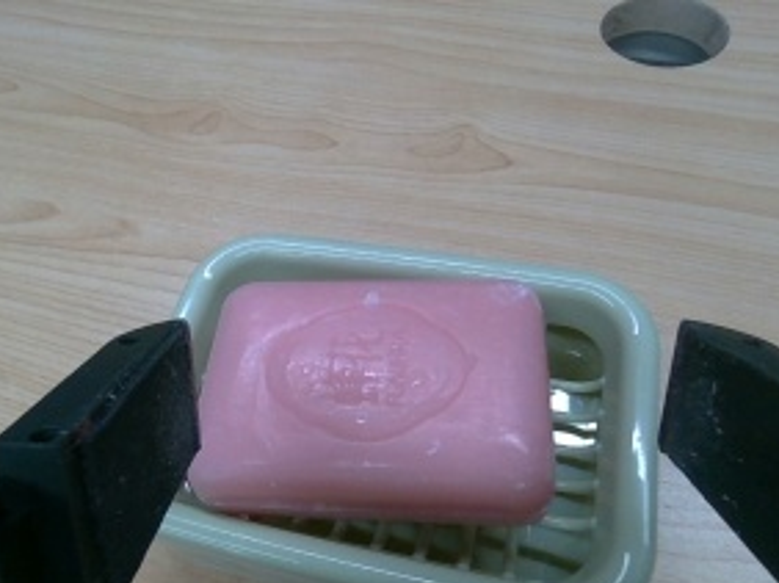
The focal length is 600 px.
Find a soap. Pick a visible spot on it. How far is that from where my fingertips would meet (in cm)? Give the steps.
Where the fingertips would meet: at (427, 366), depth ≈ 11.2 cm
Soap: at (374, 415), depth ≈ 12.4 cm
Forward = object depth - fingertip depth = 12.4 - 11.2 = 1.2 cm
Right of the fingertips ≈ -1.0 cm
Down from the fingertips ≈ 1.1 cm
Straight-line distance = √(forward² + right² + down²) = √(1.2² + (-1.0)² + 1.1²) = 1.9 cm
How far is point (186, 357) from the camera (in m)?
0.09
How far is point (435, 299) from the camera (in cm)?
13.7
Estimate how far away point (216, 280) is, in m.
0.17
